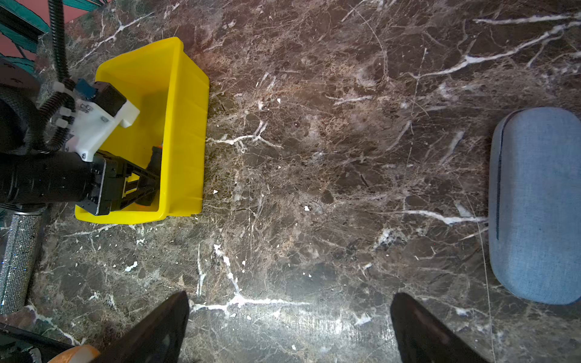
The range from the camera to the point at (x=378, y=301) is 225 mm.
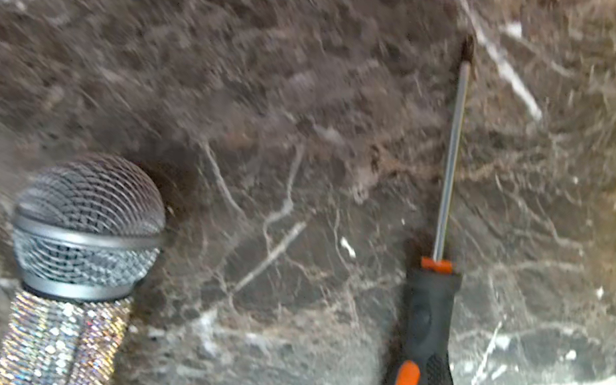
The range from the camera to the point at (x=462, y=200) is 198 mm.
